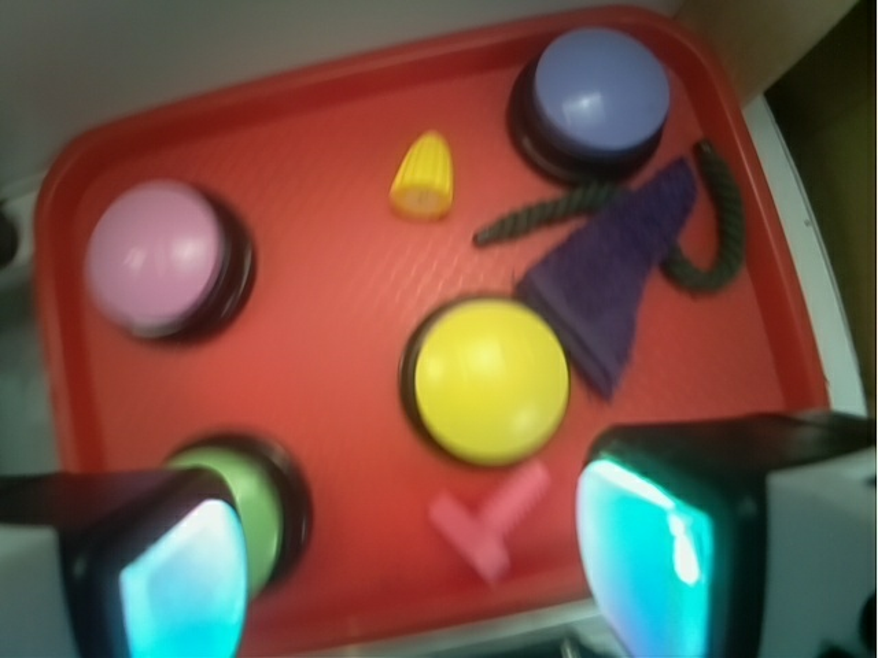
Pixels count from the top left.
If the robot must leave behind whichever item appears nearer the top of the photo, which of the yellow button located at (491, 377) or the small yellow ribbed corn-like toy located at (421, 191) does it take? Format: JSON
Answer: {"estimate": "the yellow button"}
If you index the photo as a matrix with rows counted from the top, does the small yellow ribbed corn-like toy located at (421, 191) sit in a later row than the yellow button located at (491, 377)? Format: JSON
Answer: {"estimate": "no"}
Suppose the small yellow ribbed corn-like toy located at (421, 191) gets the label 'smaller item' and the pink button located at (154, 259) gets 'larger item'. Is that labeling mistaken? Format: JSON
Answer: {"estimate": "no"}
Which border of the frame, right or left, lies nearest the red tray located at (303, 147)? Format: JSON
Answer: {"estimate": "left"}
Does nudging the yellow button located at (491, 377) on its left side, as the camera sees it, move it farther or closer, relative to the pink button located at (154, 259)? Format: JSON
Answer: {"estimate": "farther"}
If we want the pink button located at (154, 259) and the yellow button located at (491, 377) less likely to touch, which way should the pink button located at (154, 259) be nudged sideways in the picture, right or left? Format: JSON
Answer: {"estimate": "left"}
